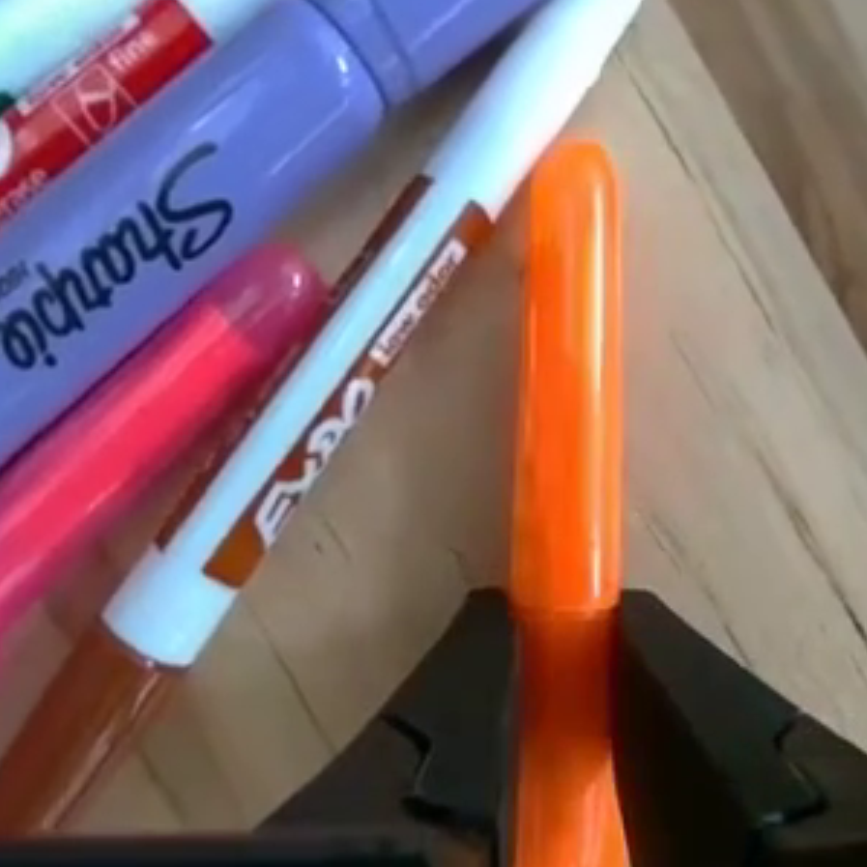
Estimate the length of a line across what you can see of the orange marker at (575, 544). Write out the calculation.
Physical size ≈ 1.1 cm
Opposite edges: (514, 545), (618, 544)
Size in pixels = √((618 − 514)² + (545 − 544)²) = 104 px
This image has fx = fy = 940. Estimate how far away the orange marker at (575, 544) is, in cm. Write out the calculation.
Distance = focal length × physical size / size in pixels = 940 × 1.1 / 104 = 9.9 cm
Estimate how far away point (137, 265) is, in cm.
9.2
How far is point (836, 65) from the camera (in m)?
0.109
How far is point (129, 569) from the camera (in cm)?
10.8
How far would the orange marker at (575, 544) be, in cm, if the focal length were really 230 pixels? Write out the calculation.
Distance = focal length × physical size / size in pixels = 230 × 1.1 / 104 = 2.4 cm
